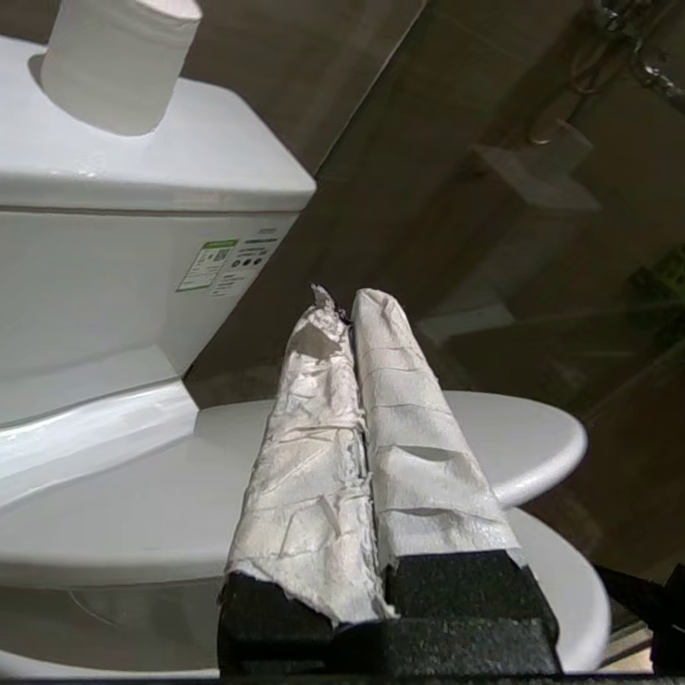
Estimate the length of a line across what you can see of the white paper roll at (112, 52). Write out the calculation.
Real span ≈ 10.0 cm
Opposite edges: (51, 32), (179, 75)
Span in the image = √((179 - 51)² + (75 - 32)²) = 135 px
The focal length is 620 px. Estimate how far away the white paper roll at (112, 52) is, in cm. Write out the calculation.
Depth = focal length · real span / span in the image = 620 · 10.0 / 135 = 45.9 cm
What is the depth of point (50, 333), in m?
0.532
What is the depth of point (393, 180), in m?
1.115
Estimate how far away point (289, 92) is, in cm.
85.3
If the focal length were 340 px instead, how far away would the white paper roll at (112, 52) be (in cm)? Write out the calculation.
Depth = focal length · real span / span in the image = 340 · 10.0 / 135 = 25.2 cm
